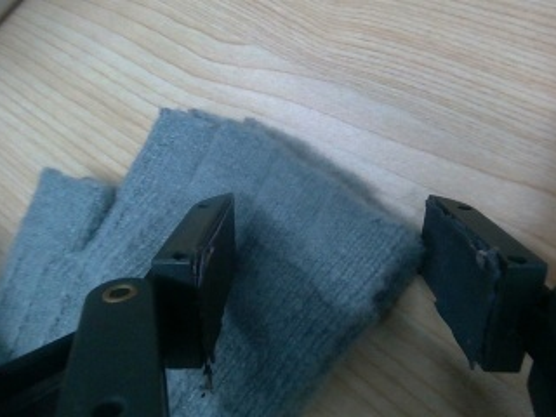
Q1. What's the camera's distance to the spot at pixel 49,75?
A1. Estimated at 175 millimetres.

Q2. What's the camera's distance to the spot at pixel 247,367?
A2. Estimated at 84 millimetres.

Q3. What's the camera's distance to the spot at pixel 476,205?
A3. Estimated at 109 millimetres.

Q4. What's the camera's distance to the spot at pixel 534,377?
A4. Estimated at 64 millimetres.

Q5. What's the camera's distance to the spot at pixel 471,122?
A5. Estimated at 118 millimetres.

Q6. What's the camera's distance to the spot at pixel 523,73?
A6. Estimated at 119 millimetres.

